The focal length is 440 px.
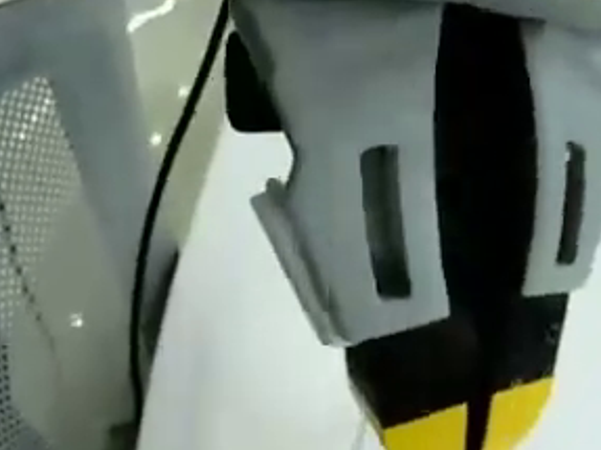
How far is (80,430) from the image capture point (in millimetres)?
173

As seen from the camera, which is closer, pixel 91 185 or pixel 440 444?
pixel 440 444

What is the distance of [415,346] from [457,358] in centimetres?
1.2

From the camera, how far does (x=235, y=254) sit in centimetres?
28.5

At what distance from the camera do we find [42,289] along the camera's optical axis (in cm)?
17.6

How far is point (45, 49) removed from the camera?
0.150 meters

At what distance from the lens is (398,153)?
0.244ft

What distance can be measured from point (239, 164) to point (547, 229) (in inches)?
11.36

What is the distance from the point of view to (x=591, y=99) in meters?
0.077

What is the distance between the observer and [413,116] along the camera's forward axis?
0.073m

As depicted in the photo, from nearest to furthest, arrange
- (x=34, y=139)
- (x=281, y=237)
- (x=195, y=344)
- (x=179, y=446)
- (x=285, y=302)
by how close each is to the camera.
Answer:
(x=281, y=237) → (x=34, y=139) → (x=179, y=446) → (x=195, y=344) → (x=285, y=302)

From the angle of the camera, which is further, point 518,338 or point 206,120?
point 206,120

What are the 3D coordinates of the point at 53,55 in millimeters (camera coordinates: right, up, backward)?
(-102, 76, -156)

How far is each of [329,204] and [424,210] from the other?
0.018 metres

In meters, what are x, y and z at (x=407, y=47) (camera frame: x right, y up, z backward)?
(0.017, 0.030, -0.068)

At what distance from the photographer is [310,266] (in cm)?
7.9

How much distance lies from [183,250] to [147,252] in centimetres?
2.7
